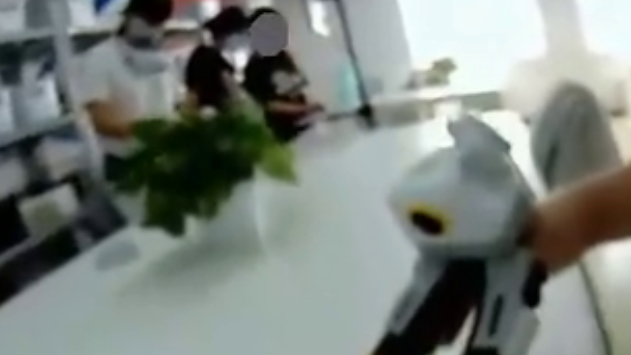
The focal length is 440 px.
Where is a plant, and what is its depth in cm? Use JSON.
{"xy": [187, 162], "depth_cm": 76.1}
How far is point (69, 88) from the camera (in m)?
2.127
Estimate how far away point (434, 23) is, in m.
4.590
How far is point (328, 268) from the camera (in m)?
0.689
